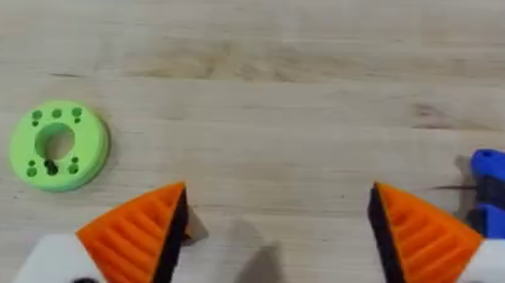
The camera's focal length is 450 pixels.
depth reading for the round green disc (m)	0.41
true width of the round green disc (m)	0.09
